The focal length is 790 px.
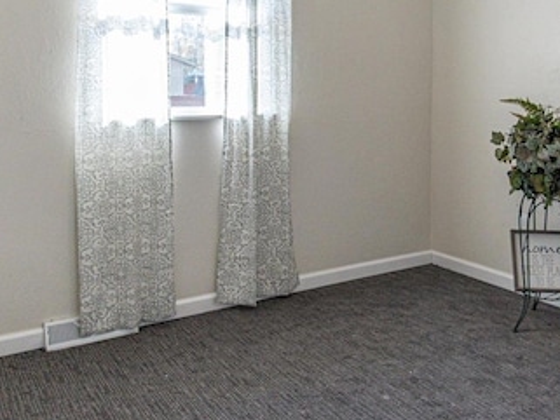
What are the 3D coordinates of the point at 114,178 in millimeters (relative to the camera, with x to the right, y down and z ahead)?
(-786, -145, 3949)

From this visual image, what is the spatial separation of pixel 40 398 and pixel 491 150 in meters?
2.88

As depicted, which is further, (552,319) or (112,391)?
(552,319)

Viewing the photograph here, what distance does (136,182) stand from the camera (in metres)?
4.01

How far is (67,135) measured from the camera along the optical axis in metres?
3.88

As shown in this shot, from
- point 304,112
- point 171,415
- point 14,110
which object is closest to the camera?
point 171,415

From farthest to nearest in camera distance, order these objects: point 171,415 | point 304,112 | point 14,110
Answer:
point 304,112, point 14,110, point 171,415

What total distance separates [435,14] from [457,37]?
0.27 m

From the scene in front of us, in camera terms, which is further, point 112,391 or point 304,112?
point 304,112

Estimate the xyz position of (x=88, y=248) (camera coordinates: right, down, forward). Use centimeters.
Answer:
(-91, 19, 391)

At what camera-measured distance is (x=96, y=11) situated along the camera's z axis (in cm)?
384

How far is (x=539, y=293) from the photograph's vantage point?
3912mm

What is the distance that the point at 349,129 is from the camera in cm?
484

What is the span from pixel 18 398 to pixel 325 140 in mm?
2297

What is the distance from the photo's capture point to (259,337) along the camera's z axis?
394cm

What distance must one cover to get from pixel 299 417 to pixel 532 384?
101 centimetres

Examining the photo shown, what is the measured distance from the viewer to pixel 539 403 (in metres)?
3.00

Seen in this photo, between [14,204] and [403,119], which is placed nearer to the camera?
[14,204]

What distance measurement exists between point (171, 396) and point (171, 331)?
84cm

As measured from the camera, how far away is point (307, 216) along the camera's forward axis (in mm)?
4732

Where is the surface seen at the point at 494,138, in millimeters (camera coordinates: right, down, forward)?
(1100, -369, 3994)

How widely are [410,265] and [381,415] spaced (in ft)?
7.63

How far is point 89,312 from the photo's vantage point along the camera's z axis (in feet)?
12.8
